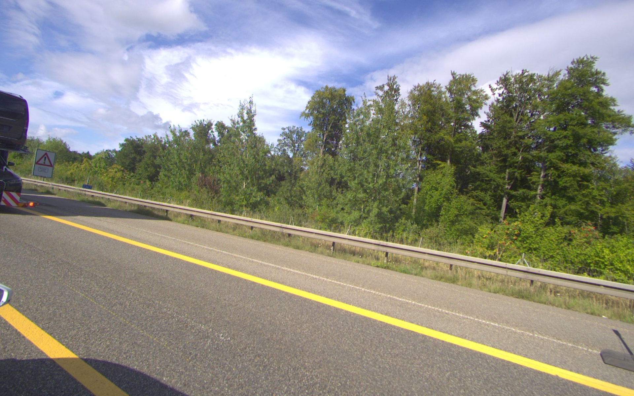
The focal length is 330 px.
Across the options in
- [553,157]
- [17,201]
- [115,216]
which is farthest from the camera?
[553,157]

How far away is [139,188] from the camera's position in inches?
1306

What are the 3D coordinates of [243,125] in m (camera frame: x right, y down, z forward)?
(-6.69, -6.98, 29.02)

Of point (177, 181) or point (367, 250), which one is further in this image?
point (177, 181)

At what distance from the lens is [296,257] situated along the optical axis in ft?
31.2

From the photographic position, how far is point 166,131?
3617 centimetres

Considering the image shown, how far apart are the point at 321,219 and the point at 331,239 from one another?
428 inches

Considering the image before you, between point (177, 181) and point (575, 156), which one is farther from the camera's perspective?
point (575, 156)

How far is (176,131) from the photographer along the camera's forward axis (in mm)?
37273

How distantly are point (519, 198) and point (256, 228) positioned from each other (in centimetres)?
5064

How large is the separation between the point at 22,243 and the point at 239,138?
76.0 ft

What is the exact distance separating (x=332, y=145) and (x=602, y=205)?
4281 cm

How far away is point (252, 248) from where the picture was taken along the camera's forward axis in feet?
32.9

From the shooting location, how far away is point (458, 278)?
8857 millimetres

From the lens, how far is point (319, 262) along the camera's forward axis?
919cm

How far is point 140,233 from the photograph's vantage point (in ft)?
33.4

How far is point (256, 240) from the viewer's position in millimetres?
12603

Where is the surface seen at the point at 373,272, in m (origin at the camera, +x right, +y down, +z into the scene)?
(1.47, 1.69, 8.71)

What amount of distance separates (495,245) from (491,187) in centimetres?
3863

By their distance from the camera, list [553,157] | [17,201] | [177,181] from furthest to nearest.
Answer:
1. [553,157]
2. [177,181]
3. [17,201]

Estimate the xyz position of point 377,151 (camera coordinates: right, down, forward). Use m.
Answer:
(4.09, -3.71, 22.64)

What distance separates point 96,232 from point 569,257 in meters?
18.7

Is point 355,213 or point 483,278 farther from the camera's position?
point 355,213
